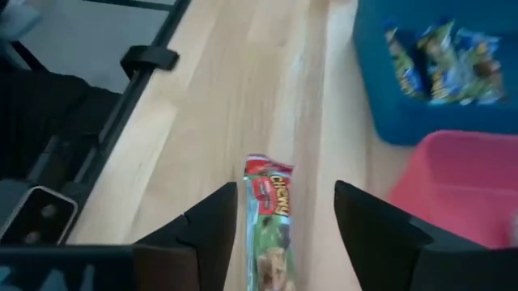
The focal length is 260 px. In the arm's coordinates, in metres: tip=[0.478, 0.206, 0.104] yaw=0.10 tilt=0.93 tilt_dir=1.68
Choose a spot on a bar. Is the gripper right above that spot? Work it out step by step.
Bar: pixel (270, 230)
Spot straight below the gripper: (278, 239)
Offset right in the picture ≈ -0.005 m
Offset up in the picture ≈ 0.006 m
Picture right, in the arm's axes = (cos(yaw), sin(yaw)) = (cos(0.10), sin(0.10)) = (0.995, 0.100)
Picture up, in the arm's axes = (-sin(yaw), cos(yaw)) = (-0.100, 0.995)
Move = offset right · picture right + offset up · picture up = -0.005 · (0.995, 0.100) + 0.006 · (-0.100, 0.995) = (-0.006, 0.005) m
Goal = tip + move = (0.478, 0.206) + (-0.006, 0.005) = (0.472, 0.211) m
Length of the move = √((-0.006)² + 0.005²) = 0.008 m
Lined up (within 0.02 m)? 0.008 < 0.02, so yes
